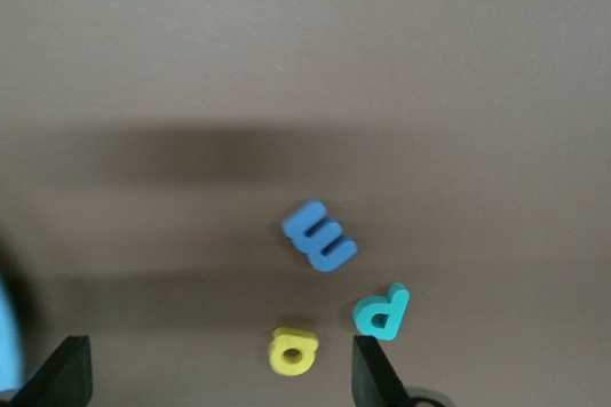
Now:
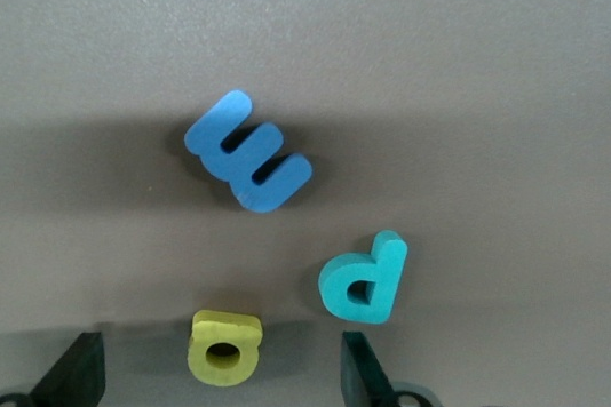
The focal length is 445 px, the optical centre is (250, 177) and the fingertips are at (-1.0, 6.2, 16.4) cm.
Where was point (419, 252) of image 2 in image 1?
[416, 297]
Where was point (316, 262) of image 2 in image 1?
[353, 300]
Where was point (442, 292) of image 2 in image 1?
[429, 322]
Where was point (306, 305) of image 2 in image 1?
[345, 327]
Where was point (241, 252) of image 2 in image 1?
[309, 293]
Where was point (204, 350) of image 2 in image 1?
[280, 352]
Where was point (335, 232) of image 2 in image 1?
[366, 283]
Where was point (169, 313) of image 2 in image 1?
[260, 328]
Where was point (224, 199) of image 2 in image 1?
[302, 261]
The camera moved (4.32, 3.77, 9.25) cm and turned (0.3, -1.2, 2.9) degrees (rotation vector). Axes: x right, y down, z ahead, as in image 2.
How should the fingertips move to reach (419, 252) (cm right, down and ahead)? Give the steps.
In image 1: (416, 297)
Lens distortion: small
With the camera's turn undone = (416, 297) rotated by (-0.3, 1.2, -2.9) degrees = (433, 292)
Disparity in y = 292 - 252 = 40 px
Pixels from centre = 292 - 177 = 115 px
Depth = (focal length · move down - pixels from centre · move ahead) / disparity = (445 · 3.77 - 115 · 9.25) / 40 = (1677.65 - 1063.75) / 40 = 613.9 / 40 = 15.3 cm
Right of the camera = (x - centre x) · depth / focal length = (419 - 250) · 15.3 / 445 = 5.8 cm
Down from the camera = (y - centre y) · depth / focal length = (252 - 177) · 15.3 / 445 = 2.6 cm
Offset = (right, down, depth) - fingertips = (5.8, 2.6, 15.3) - (-1.0, 6.2, 16.4) = (6.8, -3.6, -1.1) cm
Would closing now pinch that exact spot? no
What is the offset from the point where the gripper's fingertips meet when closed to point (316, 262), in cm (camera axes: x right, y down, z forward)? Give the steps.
In image 1: (353, 300)
Lens distortion: small
With the camera's turn undone = (353, 300) rotated by (-0.3, 1.2, -2.9) degrees = (369, 298)
Disparity in x = 369 - 316 = 53 px
Pixels from centre = 369 - 250 = 119 px
Depth = (focal length · move right - pixels from centre · move ahead) / disparity = (445 · 4.32 - 119 · 9.25) / 53 = (1922.4 - 1100.75) / 53 = 821.65 / 53 = 15.5 cm
Right of the camera = (x - centre x) · depth / focal length = (316 - 250) · 15.5 / 445 = 2.3 cm
Down from the camera = (y - centre y) · depth / focal length = (262 - 177) · 15.5 / 445 = 3.0 cm
Offset = (right, down, depth) - fingertips = (2.3, 3.0, 15.5) - (-1.0, 6.2, 16.4) = (3.3, -3.2, -0.9) cm
Would closing now pinch that exact spot? no
